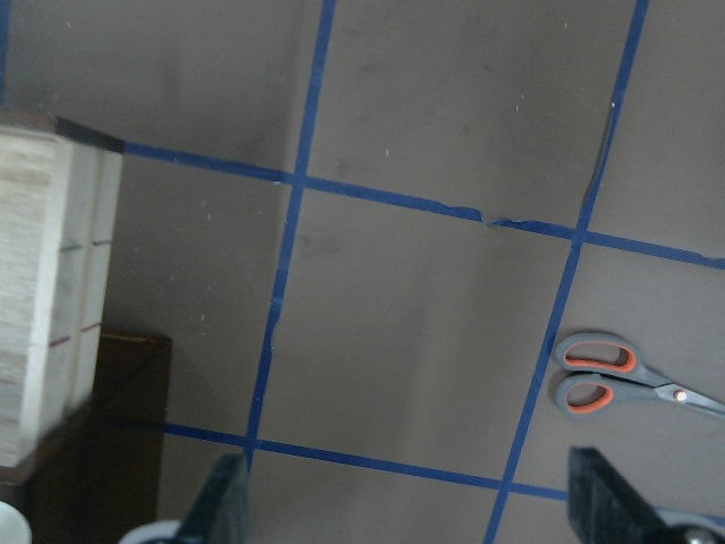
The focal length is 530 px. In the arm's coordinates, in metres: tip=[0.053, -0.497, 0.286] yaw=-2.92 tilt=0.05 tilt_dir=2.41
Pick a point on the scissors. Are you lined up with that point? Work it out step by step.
Scissors: at (620, 380)
Where the gripper would land: (372, 291)
Offset right in the image ≈ 0.223 m
Offset up in the image ≈ -0.087 m
Image right, in the arm's axes = (cos(yaw), sin(yaw)) = (cos(-2.92), sin(-2.92)) = (-0.976, -0.220)
Image up, in the arm's axes = (-sin(yaw), cos(yaw)) = (0.220, -0.976)
Move = offset right × image right + offset up × image up = 0.223 × (-0.976, -0.220) + (-0.087) × (0.220, -0.976) = (-0.237, 0.036) m
New position = tip + move = (0.053, -0.497) + (-0.237, 0.036) = (-0.184, -0.461) m
Distance to move = √((-0.237)² + 0.036²) = 0.240 m
Lined up (within 0.02 m)? 0.240 ≥ 0.02, so no
